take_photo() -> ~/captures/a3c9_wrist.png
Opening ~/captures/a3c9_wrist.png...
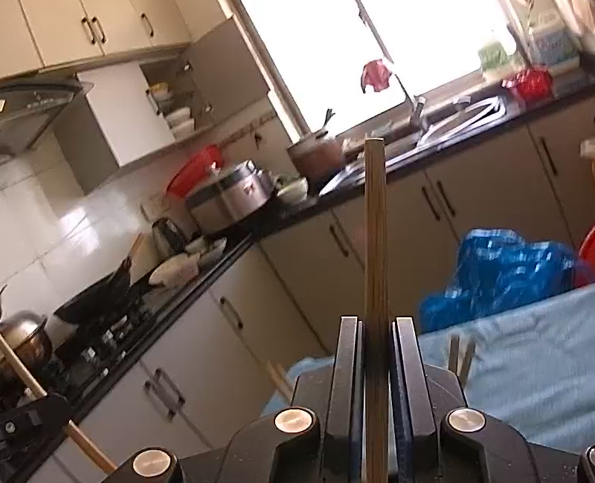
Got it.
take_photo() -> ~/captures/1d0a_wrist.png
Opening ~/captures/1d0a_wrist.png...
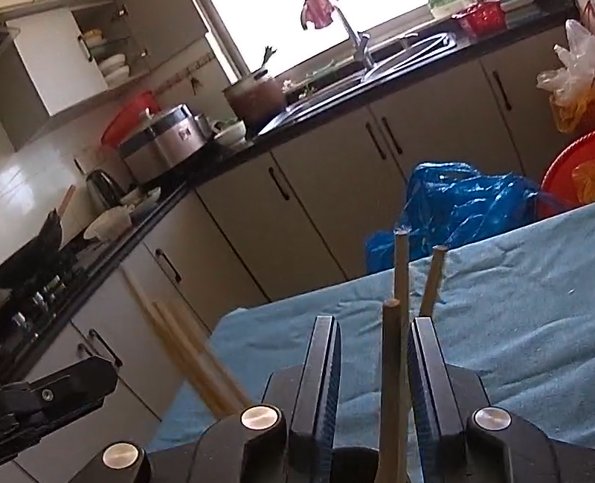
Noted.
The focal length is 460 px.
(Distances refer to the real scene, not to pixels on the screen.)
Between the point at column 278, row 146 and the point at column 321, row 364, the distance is 1.44 m.
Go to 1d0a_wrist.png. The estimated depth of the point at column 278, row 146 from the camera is 1.50 m.
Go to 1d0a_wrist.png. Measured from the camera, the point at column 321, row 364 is 0.10 m away.
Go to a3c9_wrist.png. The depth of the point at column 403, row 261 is 1.60 m.
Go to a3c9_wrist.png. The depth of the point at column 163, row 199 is 2.20 m.
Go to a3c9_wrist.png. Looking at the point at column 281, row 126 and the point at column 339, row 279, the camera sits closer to the point at column 339, row 279.
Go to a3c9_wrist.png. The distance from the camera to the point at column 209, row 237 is 1.88 m.
